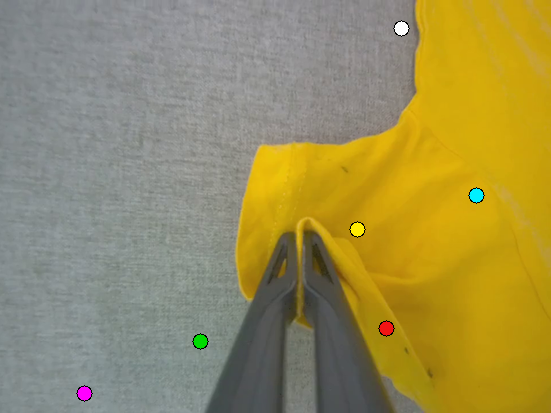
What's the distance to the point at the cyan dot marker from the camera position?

Depth: 11.2 centimetres.

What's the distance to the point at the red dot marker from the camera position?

I'd estimate 9.7 centimetres.

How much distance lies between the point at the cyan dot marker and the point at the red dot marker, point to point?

Roughly 6.8 centimetres.

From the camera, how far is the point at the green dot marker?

Depth: 11.4 centimetres.

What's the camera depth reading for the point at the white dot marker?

That's 11.9 centimetres.

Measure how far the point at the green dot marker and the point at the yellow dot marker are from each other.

Just about 7.4 centimetres.

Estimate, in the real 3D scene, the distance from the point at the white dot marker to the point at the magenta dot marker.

About 19.7 centimetres, straight-line.

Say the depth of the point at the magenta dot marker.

Maybe 11.2 centimetres.

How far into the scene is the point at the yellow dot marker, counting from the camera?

About 10.9 centimetres.

